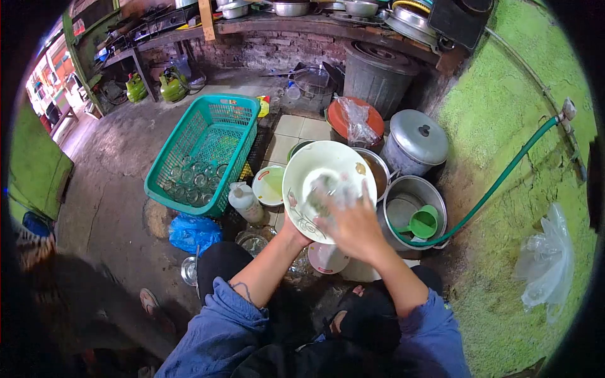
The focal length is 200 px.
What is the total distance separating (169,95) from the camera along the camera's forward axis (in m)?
1.156

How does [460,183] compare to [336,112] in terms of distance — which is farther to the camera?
[336,112]

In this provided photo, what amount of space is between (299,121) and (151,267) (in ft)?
3.951

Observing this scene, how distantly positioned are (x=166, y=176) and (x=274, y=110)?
772 millimetres

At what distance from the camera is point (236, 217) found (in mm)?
877

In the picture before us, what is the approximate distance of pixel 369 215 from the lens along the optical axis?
345 millimetres

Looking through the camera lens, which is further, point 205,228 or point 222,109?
point 222,109

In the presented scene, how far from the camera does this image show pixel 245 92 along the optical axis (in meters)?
1.217

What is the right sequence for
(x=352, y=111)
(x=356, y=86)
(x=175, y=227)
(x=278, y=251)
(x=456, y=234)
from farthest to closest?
(x=356, y=86) > (x=352, y=111) > (x=175, y=227) > (x=456, y=234) > (x=278, y=251)

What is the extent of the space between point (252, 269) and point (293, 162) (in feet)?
0.699

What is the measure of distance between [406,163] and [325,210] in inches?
24.42

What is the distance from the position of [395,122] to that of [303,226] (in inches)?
27.70

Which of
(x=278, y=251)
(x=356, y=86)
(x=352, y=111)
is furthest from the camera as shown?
(x=356, y=86)

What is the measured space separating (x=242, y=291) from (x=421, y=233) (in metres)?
0.818

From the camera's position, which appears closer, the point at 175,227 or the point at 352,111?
the point at 175,227

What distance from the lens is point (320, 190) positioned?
1.214 ft

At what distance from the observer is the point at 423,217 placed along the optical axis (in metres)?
0.805

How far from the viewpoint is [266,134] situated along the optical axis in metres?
1.084

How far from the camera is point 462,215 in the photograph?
0.627m

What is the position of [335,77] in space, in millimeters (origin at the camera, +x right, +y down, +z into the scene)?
(226, -856, 1377)

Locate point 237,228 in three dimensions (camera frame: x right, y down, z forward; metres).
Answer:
(-0.336, 0.210, 0.880)

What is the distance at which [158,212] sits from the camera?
2.661ft

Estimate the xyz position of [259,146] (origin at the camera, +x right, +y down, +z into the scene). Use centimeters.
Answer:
(-25.4, -20.8, 101.7)
